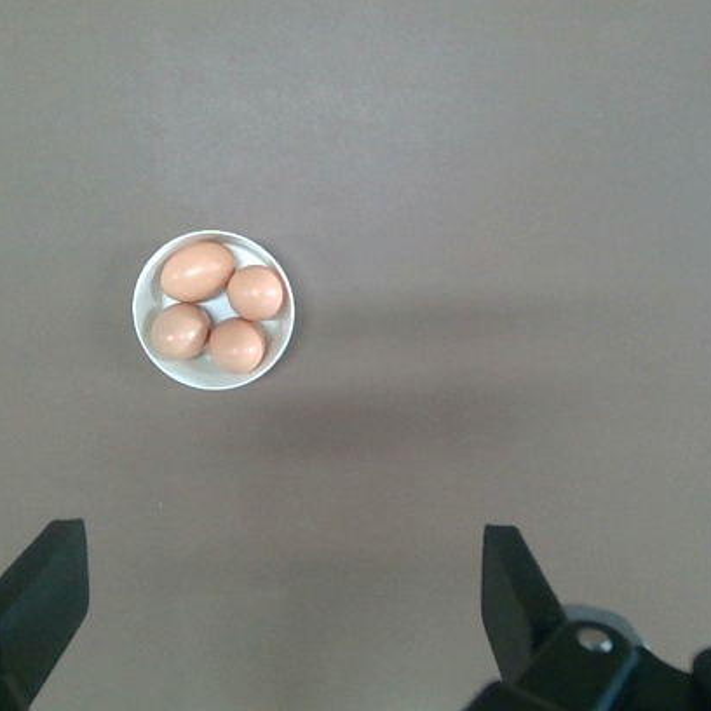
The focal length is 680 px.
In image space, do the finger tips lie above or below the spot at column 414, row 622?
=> Above
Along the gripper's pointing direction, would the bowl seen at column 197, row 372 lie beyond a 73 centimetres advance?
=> No
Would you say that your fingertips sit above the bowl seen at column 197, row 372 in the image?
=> No
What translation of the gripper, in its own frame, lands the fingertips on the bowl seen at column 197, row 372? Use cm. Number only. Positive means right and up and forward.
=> -9.0, -3.8, +34.5
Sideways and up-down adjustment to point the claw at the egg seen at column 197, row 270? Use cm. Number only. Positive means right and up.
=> -8.8, +3.9
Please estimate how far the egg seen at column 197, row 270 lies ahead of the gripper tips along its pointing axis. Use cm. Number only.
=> 34.3
